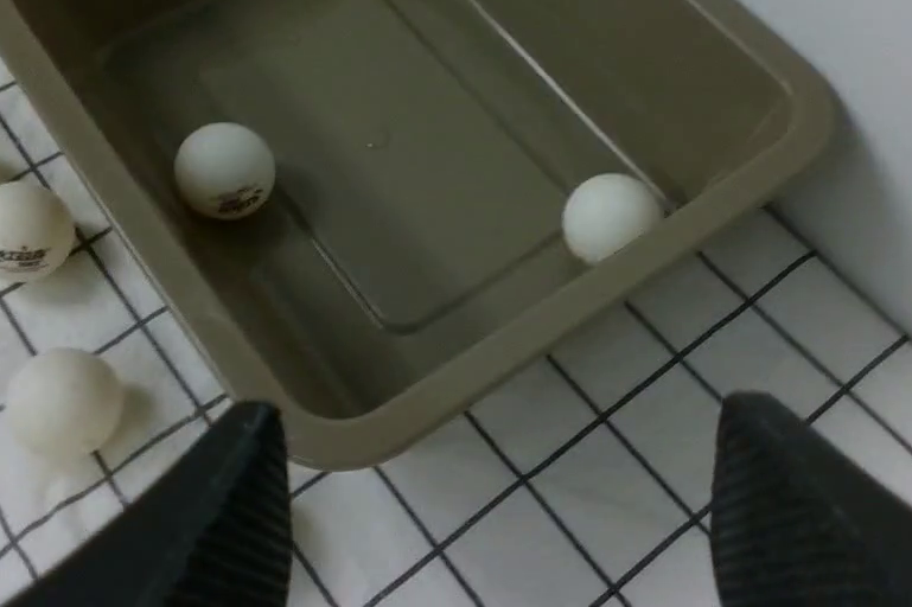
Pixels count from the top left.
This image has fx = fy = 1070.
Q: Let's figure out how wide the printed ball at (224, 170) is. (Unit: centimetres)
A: Just about 4.0 cm.
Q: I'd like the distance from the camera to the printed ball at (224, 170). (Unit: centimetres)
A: I'd say 43.0 cm.
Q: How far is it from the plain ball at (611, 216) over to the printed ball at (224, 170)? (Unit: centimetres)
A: Around 15.4 cm, point to point.
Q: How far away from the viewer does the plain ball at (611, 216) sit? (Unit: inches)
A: That's 16.2 in.
